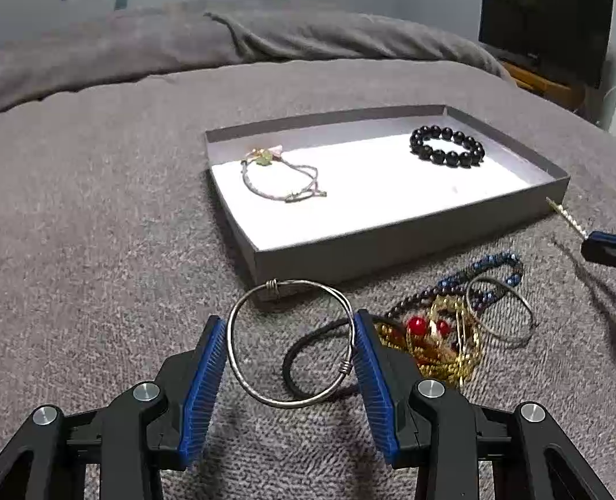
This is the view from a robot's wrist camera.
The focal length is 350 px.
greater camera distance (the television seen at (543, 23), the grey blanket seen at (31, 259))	the television
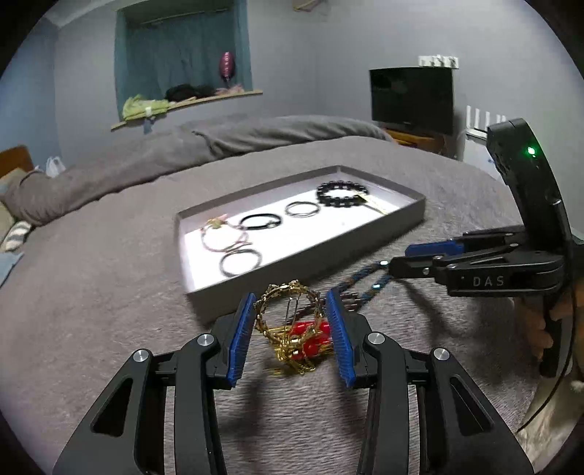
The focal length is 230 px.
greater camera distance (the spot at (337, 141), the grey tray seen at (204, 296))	the spot at (337, 141)
